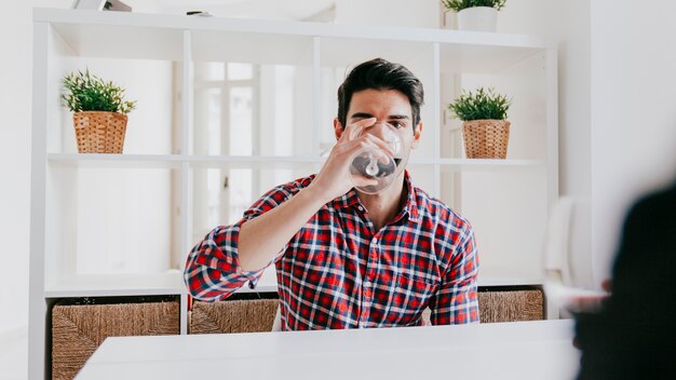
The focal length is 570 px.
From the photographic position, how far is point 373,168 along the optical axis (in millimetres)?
856

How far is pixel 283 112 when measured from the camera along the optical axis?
6.14 meters

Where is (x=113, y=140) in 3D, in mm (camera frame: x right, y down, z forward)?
(-683, -150, 1747)

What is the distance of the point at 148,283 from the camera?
178 cm

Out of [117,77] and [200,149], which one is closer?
[117,77]

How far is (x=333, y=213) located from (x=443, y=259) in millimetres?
266

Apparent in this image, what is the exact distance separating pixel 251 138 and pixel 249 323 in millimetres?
4766

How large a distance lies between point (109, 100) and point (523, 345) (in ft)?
5.34

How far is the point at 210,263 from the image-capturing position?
1116mm

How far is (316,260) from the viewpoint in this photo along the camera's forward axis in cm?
125

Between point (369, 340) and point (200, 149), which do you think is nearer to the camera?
point (369, 340)

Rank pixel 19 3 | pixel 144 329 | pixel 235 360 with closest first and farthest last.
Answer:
1. pixel 235 360
2. pixel 144 329
3. pixel 19 3

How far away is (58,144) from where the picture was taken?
1750 millimetres

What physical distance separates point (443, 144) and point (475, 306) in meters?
1.96

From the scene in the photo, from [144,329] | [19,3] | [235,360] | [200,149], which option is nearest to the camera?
[235,360]

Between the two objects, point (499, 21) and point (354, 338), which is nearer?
point (354, 338)

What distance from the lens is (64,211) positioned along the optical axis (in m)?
1.81

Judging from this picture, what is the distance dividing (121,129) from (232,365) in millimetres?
1523

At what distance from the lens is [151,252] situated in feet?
19.0

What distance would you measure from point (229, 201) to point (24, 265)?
10.7 ft

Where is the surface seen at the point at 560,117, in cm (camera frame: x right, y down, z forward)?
(75, -25, 194)

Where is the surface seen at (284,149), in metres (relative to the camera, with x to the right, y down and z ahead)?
(-0.57, -0.43, 6.11)

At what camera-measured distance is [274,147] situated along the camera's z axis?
610 centimetres
